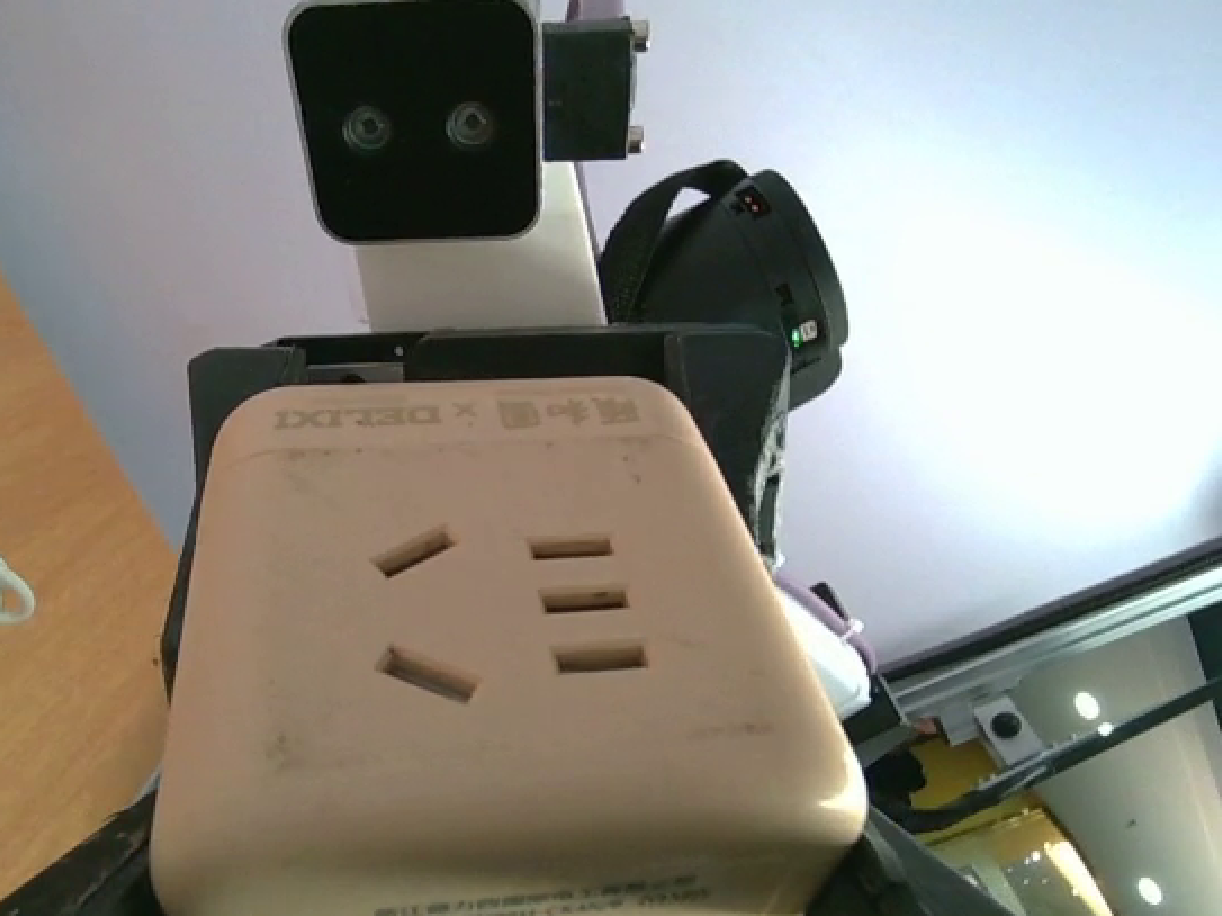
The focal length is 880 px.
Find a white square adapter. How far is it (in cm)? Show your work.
Position in the image: (498, 703)
Opposite edges: (170, 726), (832, 709)
Apparent size = sqrt((832 - 170)**2 + (726 - 709)**2) = 662 px
Actual size ~ 5.4 cm
Distance = focal length * actual size / apparent size = 880 * 5.4 / 662 = 7.2 cm
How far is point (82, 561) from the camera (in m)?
0.62
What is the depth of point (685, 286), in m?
0.24
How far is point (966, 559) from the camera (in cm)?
78.9
